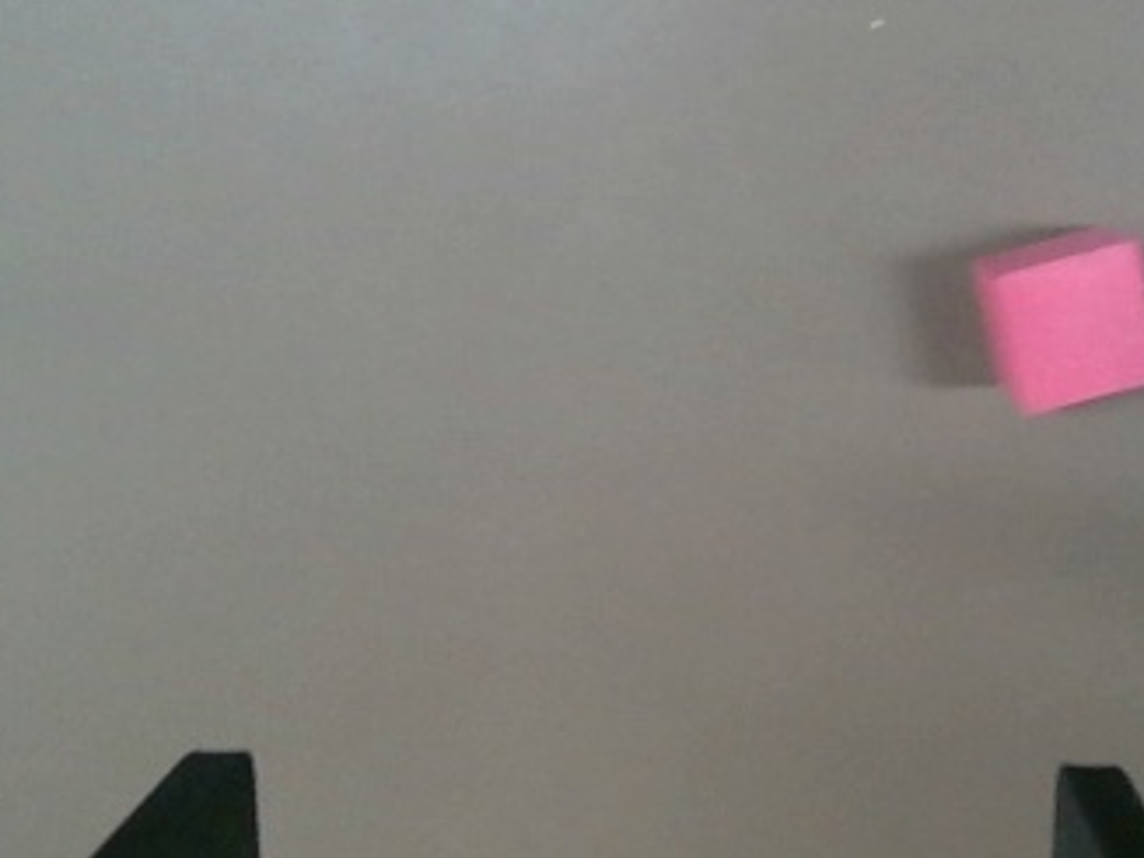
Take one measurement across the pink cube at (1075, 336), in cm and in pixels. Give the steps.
Real span ≈ 6.6 cm
Edges: (1052, 241), (1091, 397)
Span in the image = √((1091 − 1052)² + (397 − 241)²) = 161 px
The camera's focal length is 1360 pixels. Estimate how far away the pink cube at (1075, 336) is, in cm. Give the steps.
Distance from the camera = focal length × real span ÷ span in the image = 1360 × 6.6 ÷ 161 = 55.8 cm
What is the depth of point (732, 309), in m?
0.609
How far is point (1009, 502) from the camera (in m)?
0.619
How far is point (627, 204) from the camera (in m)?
0.603
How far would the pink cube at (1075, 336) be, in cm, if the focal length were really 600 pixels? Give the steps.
Distance from the camera = focal length × real span ÷ span in the image = 600 × 6.6 ÷ 161 = 24.6 cm
